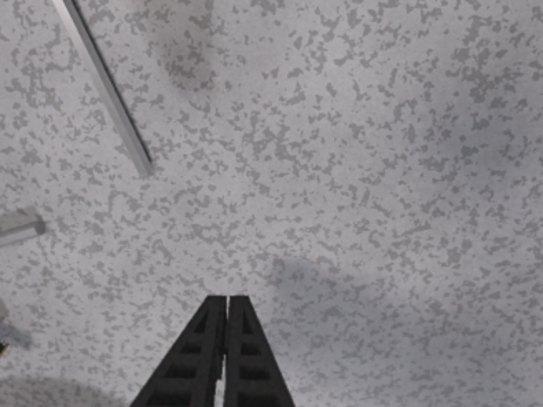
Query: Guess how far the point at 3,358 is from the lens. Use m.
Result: It's 0.230 m away.
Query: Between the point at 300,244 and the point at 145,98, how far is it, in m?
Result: Estimated: 0.093 m.
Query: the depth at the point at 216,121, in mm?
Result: I'd estimate 167 mm.
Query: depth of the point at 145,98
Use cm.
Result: I'd estimate 16.3 cm.
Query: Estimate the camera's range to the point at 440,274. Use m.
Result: The camera is 0.201 m from the point at 440,274.
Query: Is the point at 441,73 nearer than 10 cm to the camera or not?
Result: No.
